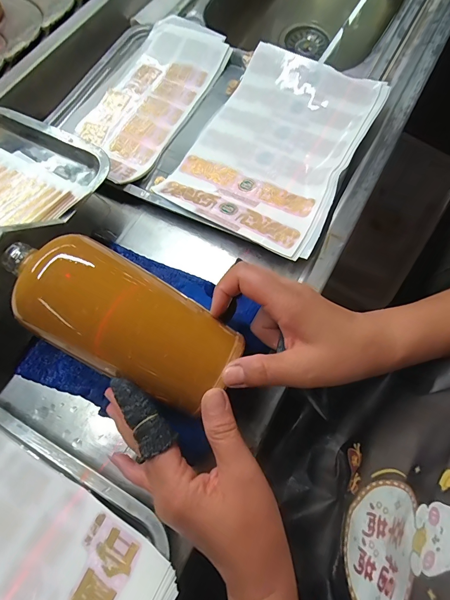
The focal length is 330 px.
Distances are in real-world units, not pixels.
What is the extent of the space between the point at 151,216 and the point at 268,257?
0.501 feet

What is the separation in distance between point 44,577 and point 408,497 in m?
0.290

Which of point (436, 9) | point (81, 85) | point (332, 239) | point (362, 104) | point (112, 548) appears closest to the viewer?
point (112, 548)

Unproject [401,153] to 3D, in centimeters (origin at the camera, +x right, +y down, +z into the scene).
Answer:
(53.9, -44.9, 99.9)

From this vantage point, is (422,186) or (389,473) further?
(422,186)

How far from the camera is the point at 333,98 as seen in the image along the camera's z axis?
44.4cm

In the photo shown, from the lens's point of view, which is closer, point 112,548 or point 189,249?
point 112,548

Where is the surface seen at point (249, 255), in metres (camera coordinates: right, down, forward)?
(0.028, -0.051, 0.374)

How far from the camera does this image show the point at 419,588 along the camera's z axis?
6.97 inches

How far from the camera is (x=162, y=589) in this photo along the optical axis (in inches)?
9.60

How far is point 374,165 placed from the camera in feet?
1.365

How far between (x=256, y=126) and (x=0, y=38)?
399 millimetres

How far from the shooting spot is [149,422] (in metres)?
0.215

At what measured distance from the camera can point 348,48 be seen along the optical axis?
2.352 ft

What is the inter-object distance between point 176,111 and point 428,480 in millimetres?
491

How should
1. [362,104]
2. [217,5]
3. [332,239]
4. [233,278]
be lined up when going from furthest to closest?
[217,5]
[362,104]
[332,239]
[233,278]

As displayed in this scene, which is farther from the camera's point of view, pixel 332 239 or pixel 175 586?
pixel 332 239

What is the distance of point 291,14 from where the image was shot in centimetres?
80.9

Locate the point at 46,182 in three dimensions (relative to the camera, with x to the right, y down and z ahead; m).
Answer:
(-0.193, -0.127, 0.353)

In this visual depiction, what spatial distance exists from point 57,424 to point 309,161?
1.336 feet

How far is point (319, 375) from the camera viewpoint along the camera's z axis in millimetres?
223

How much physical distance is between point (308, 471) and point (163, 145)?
0.416 metres

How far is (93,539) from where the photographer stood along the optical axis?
10.55 inches
